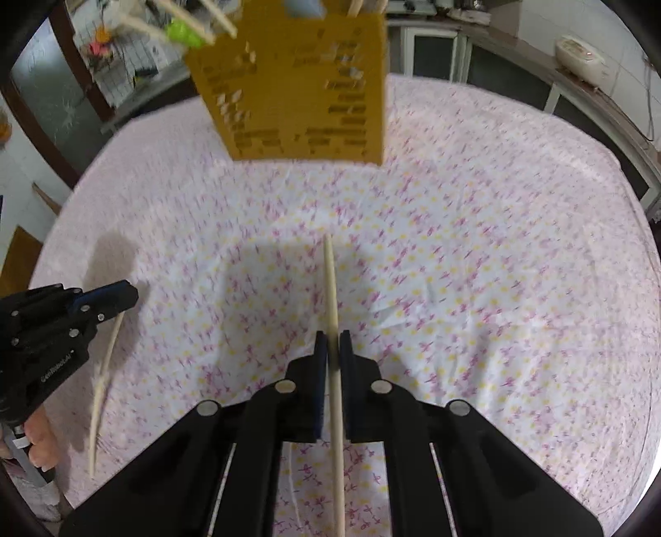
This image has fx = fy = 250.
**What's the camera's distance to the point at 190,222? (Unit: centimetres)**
Around 19.8 centimetres.

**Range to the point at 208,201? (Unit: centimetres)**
Around 20.4 centimetres.

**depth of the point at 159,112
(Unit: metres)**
Around 0.364 metres.

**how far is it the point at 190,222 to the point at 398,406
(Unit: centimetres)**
Around 21.2 centimetres.

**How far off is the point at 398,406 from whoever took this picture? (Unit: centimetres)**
Around 6.6 centimetres.

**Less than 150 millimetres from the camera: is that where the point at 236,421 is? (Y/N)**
Y.

